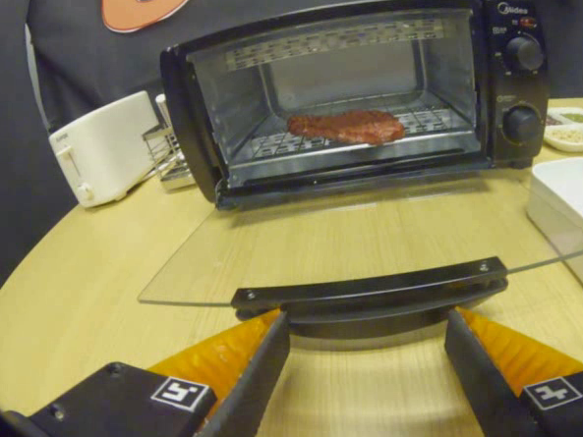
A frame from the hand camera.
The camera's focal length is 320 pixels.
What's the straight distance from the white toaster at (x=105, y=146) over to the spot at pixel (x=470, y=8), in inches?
20.3
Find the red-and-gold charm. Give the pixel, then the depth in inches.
Not in the image.
